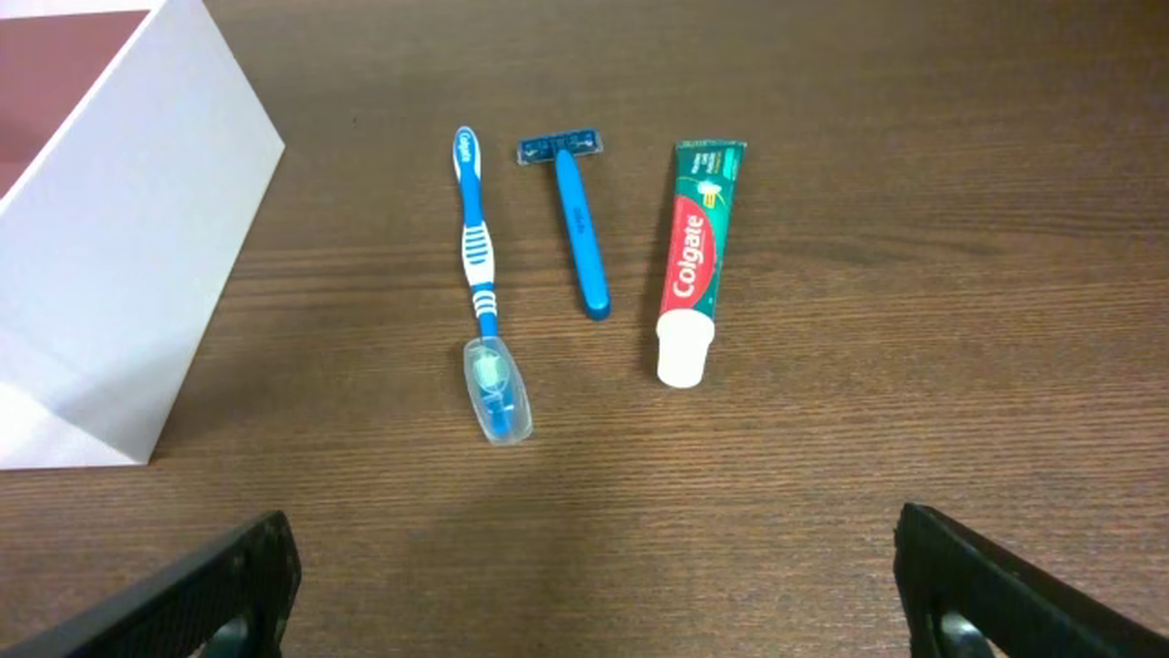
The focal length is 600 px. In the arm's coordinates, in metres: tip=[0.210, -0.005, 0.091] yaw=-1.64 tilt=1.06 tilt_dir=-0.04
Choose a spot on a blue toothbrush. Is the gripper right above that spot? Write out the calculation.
Blue toothbrush: at (497, 392)
Going straight down, the gripper lands at: (600, 643)
Gap right in the picture ≈ -0.033 m
Gap up in the picture ≈ 0.075 m
Picture right, in the arm's axes = (cos(yaw), sin(yaw)) = (cos(-1.64), sin(-1.64)) = (-0.069, -0.998)
Picture up, in the arm's axes = (-sin(yaw), cos(yaw)) = (0.998, -0.069)
Move = gap right * picture right + gap up * picture up = -0.033 * (-0.069, -0.998) + 0.075 * (0.998, -0.069) = (0.077, 0.028) m
New position = tip + move = (0.210, -0.005) + (0.077, 0.028) = (0.287, 0.023) m
Distance to move = sqrt(0.077^2 + 0.028^2) = 0.082 m
Lined up (within 0.02 m)? 0.082 >= 0.02, so no
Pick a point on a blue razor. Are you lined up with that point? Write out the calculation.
Blue razor: at (554, 147)
Going straight down, the gripper lands at: (600, 643)
Gap right in the picture ≈ -0.020 m
Gap up in the picture ≈ 0.224 m
Picture right, in the arm's axes = (cos(yaw), sin(yaw)) = (cos(-1.64), sin(-1.64)) = (-0.069, -0.998)
Picture up, in the arm's axes = (-sin(yaw), cos(yaw)) = (0.998, -0.069)
Move = gap right * picture right + gap up * picture up = -0.020 * (-0.069, -0.998) + 0.224 * (0.998, -0.069) = (0.225, 0.005) m
New position = tip + move = (0.210, -0.005) + (0.225, 0.005) = (0.435, 0.000) m
Distance to move = sqrt(0.225^2 + 0.005^2) = 0.225 m
Lined up (within 0.02 m)? 0.225 >= 0.02, so no
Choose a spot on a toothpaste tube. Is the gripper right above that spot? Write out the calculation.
Toothpaste tube: at (707, 158)
Going straight down, the gripper lands at: (600, 643)
Gap right in the picture ≈ 0.055 m
Gap up in the picture ≈ 0.204 m
Picture right, in the arm's axes = (cos(yaw), sin(yaw)) = (cos(-1.64), sin(-1.64)) = (-0.069, -0.998)
Picture up, in the arm's axes = (-sin(yaw), cos(yaw)) = (0.998, -0.069)
Move = gap right * picture right + gap up * picture up = 0.055 * (-0.069, -0.998) + 0.204 * (0.998, -0.069) = (0.200, -0.069) m
New position = tip + move = (0.210, -0.005) + (0.200, -0.069) = (0.410, -0.074) m
Distance to move = sqrt(0.200^2 + (-0.069)^2) = 0.212 m
Lined up (within 0.02 m)? 0.212 >= 0.02, so no
